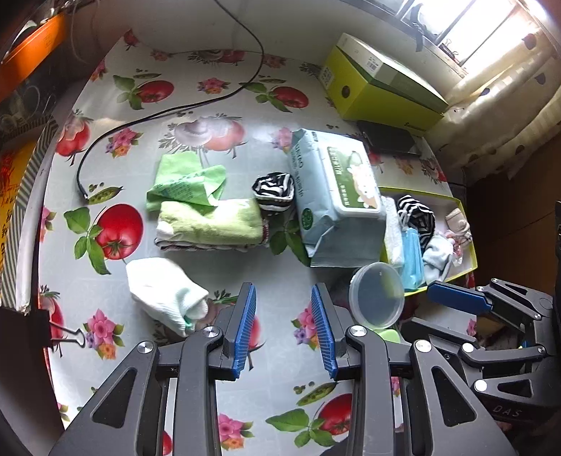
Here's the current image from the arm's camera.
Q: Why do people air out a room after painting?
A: To clear the fumes
Q: Estimate the distance from the camera to the spot at pixel 251,358.
A: 203 millimeters
Q: Would you say the folded green towel at pixel 210,222 sits under 500 millimeters away from the camera?
A: yes
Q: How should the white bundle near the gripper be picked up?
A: Close the fingers gently around its middle and lift it straight up so it stays bundled.
Q: Less than 130 millimeters from the camera: is that where the wipes pack at pixel 340,193 is?
A: no
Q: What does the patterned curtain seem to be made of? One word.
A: Fabric
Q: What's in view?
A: Cloths, socks, a wipes pack, boxes, a cable and a gripper
Q: Estimate how far from the lens the green cloth at pixel 185,182 is.
A: 211 millimeters
